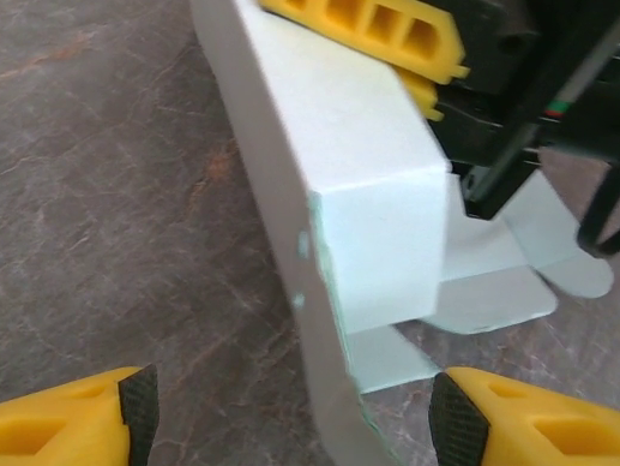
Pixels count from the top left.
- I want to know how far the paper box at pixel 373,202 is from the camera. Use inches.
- About 4.4 inches.
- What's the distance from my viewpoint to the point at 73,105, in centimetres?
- About 21.6 centimetres.
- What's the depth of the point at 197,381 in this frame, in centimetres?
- About 17.3 centimetres.
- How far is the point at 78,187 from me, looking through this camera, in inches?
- About 7.7 inches.
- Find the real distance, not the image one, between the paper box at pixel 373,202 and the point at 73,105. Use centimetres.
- About 17.3 centimetres.
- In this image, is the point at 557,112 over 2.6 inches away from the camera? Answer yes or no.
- Yes.
